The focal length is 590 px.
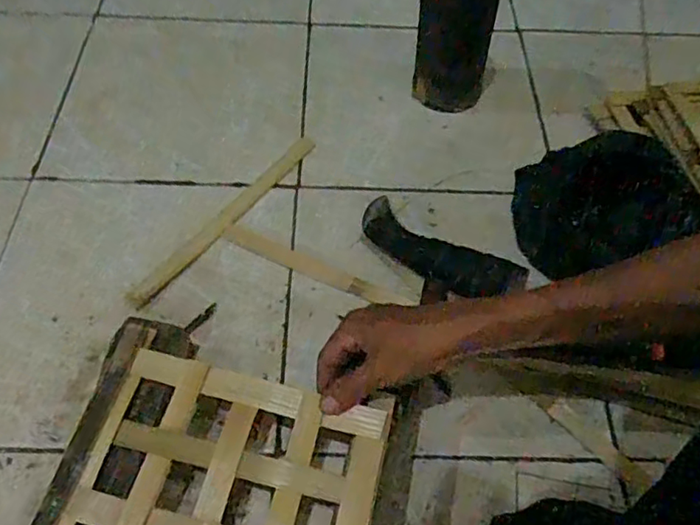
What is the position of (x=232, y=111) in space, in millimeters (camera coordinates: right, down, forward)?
(-148, -190, 744)

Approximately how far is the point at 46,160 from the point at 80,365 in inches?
11.04

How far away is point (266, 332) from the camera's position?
57.4 centimetres

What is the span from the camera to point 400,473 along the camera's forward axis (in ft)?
1.642

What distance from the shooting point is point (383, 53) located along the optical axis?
80.5cm

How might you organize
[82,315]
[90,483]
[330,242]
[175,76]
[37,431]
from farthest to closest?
[175,76], [330,242], [82,315], [37,431], [90,483]

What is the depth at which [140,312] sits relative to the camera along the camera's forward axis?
1.890 feet

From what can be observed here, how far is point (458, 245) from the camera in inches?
23.97

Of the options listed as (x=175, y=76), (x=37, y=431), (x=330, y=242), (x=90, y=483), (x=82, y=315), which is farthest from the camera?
(x=175, y=76)

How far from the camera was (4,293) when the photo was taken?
0.577 meters

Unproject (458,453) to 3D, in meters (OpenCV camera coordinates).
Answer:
(0.095, 0.167, 0.516)

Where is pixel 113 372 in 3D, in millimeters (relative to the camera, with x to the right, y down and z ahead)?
(-193, 90, 482)

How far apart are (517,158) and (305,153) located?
25.0cm

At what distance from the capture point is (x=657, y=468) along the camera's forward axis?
0.508 metres

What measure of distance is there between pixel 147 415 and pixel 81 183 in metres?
0.316

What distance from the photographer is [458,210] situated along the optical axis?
65.7 cm

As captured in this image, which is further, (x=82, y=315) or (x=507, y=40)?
(x=507, y=40)

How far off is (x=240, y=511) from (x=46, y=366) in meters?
0.241

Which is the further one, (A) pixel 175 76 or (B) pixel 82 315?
(A) pixel 175 76

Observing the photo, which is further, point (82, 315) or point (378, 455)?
point (82, 315)

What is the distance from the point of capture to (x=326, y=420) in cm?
46.8

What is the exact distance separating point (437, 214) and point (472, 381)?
19.6 centimetres

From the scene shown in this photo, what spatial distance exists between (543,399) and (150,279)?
1.308 ft
